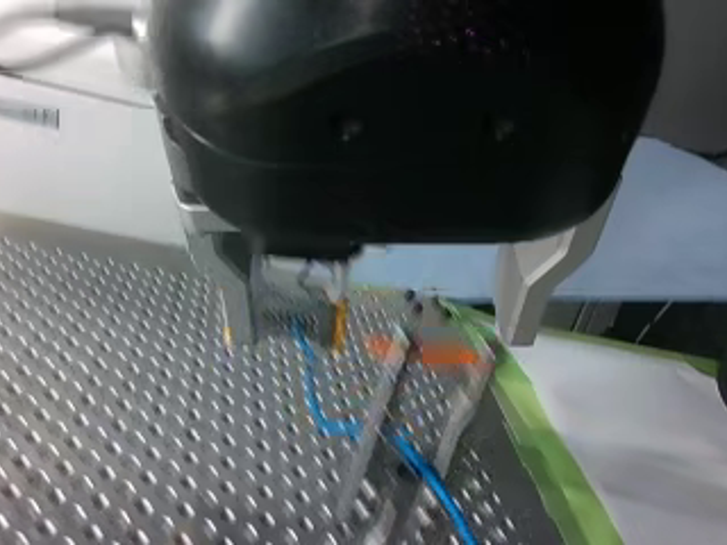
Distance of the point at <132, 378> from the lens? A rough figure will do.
17 inches.
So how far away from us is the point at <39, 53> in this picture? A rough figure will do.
42 inches.
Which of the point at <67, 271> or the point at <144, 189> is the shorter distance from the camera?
The point at <67, 271>.
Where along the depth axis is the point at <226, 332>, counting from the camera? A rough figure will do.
20 inches.
